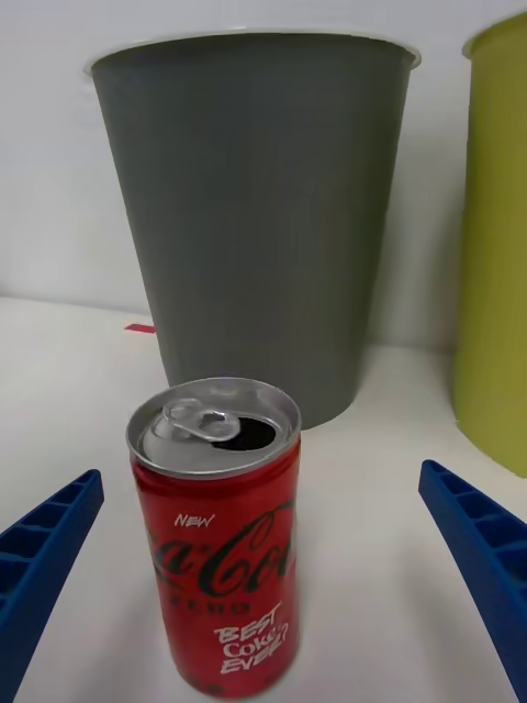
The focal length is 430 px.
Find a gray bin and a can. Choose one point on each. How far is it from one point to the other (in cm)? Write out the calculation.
Gray bin: at (257, 205), depth ≈ 22.5 cm
Can: at (216, 484), depth ≈ 11.1 cm
Offset across the image ≈ 11.1 cm
Depth offset = 22.5 − 11.1 = 11.4 cm
Total distance = √(offset across the image² + depth offset²) = √(11.1² + 11.4²) = 15.9 cm
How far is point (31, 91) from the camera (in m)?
0.468
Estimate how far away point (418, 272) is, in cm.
39.1
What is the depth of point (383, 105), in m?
0.228
